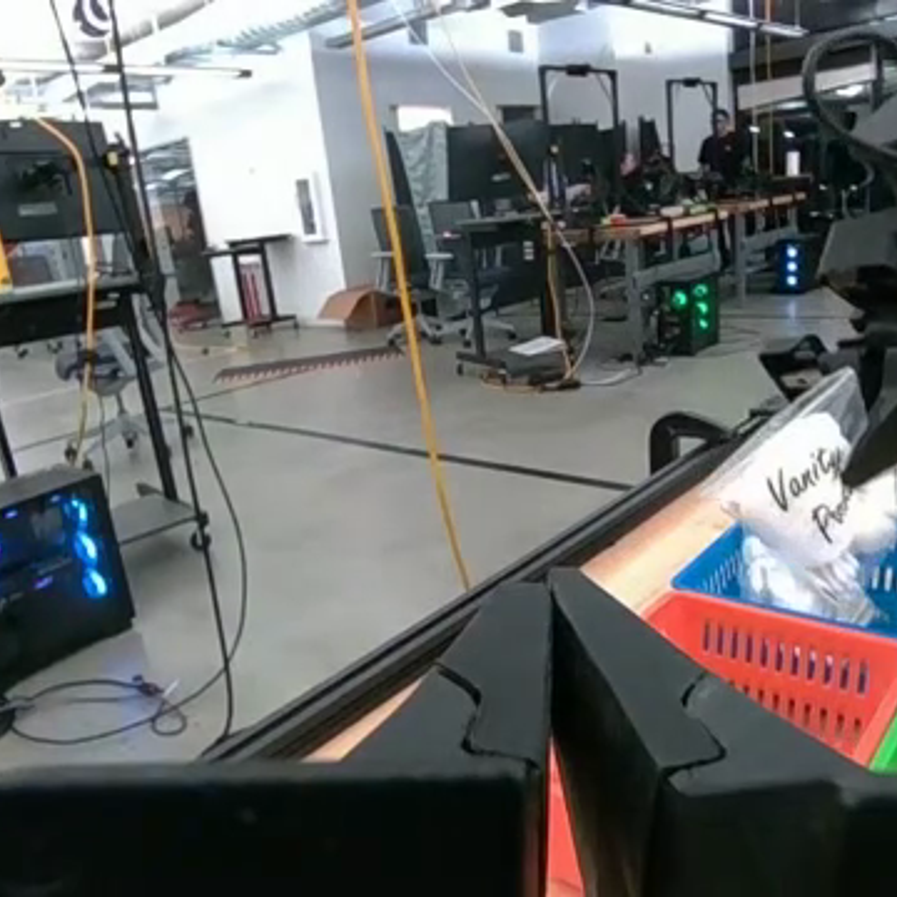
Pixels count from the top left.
the blue basket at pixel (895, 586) forward offset from the gripper tips along the tool axis	31.9 centimeters
the blue basket lateral position vs fingertips	23.9 centimeters to the right
